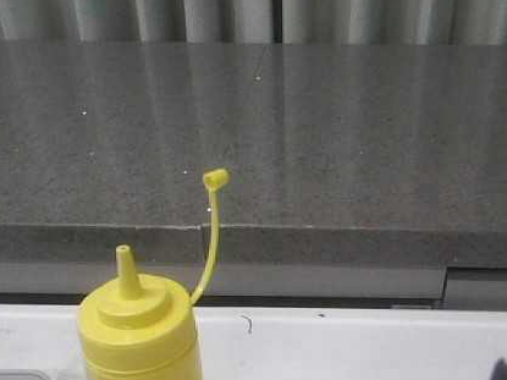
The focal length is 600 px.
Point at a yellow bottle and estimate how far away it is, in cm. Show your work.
Pixel: (137, 324)
Edge pixels: (82, 347), (198, 351)
Size in the image = sqrt((198 - 82)^2 + (351 - 347)^2) = 116 px
Actual size: about 6.0 cm
Distance from the camera = focal length * actual size / size in the image = 600 * 6.0 / 116 = 31.0 cm
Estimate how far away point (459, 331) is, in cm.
55.4
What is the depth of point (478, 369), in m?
0.514
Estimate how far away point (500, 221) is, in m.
0.535
